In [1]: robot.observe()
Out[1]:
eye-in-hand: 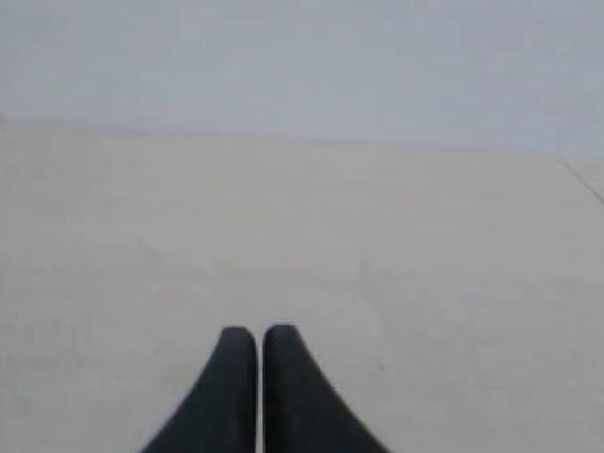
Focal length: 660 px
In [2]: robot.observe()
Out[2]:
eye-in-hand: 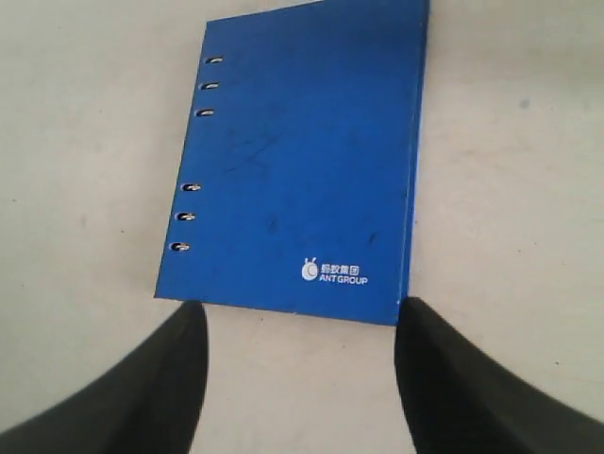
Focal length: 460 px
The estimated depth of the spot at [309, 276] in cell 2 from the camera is 241 mm.
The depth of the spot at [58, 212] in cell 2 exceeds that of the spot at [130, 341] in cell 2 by 83 mm.
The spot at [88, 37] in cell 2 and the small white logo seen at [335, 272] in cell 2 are 368 mm apart.
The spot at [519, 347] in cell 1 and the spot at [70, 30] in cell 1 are 482 mm apart.
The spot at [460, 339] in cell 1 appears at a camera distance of 448 mm.
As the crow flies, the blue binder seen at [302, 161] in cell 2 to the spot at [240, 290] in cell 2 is 80 mm.
